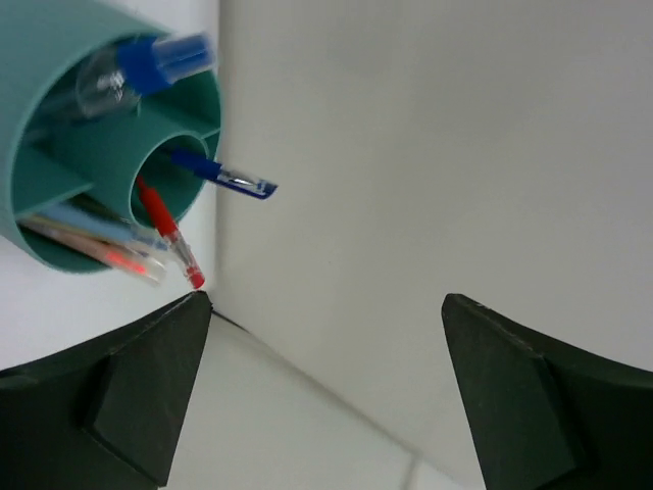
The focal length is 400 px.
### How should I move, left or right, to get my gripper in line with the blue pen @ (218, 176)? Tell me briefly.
Relative to the gripper, the blue pen @ (218, 176) is on the left.

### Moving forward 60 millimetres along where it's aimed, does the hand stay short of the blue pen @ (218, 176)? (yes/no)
Yes.

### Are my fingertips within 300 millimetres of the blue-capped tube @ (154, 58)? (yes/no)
Yes.

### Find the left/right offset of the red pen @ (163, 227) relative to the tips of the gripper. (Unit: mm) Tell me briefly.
Laterally, the red pen @ (163, 227) lies away from the gripper tips by 91 millimetres left.

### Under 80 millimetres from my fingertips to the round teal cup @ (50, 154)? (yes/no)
No.

